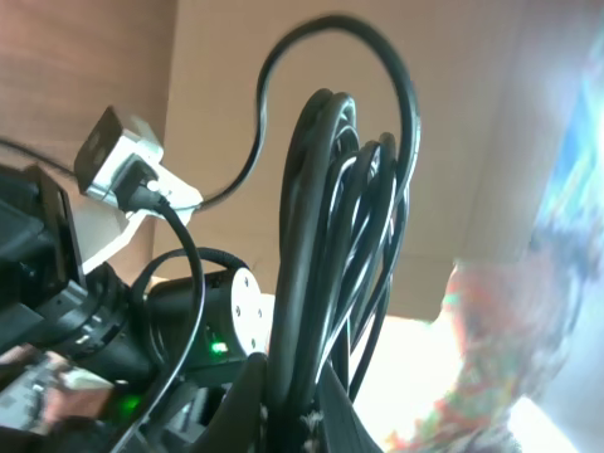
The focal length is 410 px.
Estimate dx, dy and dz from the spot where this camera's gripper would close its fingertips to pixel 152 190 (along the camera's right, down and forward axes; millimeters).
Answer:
(-72, -52, 109)

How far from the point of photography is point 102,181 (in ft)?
0.678

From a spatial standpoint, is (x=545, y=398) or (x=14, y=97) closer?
(x=14, y=97)

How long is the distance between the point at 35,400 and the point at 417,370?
94.08 inches

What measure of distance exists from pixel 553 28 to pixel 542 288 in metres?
1.945

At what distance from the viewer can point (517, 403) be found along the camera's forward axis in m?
2.540

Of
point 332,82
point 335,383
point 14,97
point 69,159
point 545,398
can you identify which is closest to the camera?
point 335,383

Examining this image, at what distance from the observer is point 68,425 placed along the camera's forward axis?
14.70 inches

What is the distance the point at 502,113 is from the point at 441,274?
1.157 feet

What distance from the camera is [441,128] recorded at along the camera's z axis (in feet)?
2.702

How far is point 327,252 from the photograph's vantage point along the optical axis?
0.297 ft

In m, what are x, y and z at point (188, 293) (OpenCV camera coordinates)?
(-0.068, 0.040, 0.242)

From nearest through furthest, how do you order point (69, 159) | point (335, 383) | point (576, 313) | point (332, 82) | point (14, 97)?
point (335, 383)
point (14, 97)
point (69, 159)
point (332, 82)
point (576, 313)

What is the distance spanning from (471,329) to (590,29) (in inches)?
78.25

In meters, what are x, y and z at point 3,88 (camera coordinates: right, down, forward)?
(-0.282, -0.130, 0.373)

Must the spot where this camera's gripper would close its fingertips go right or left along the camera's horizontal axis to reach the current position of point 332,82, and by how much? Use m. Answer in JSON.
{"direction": "right", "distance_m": 0.063}

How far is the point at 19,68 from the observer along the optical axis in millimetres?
388

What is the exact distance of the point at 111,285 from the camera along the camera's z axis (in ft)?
0.758

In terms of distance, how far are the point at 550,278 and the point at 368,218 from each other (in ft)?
8.626

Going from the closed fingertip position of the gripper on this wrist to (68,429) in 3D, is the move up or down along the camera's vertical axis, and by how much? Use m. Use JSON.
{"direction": "down", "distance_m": 0.155}

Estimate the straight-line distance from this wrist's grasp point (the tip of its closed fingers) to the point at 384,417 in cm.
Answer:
278.9

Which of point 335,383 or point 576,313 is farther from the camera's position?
point 576,313

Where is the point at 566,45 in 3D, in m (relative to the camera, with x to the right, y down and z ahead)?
(0.506, -0.345, 0.787)

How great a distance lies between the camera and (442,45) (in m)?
0.786

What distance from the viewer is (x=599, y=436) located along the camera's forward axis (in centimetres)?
246.3

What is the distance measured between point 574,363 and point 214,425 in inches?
114.44
